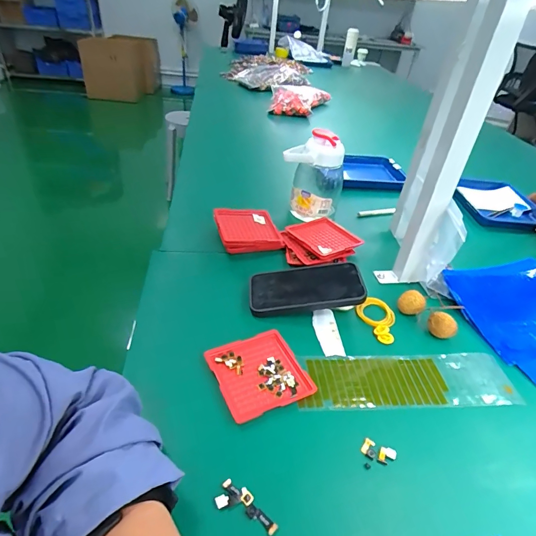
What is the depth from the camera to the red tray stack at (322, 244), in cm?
62.8
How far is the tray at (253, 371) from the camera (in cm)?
42.7
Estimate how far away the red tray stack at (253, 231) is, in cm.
63.6
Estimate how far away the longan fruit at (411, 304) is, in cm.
53.3
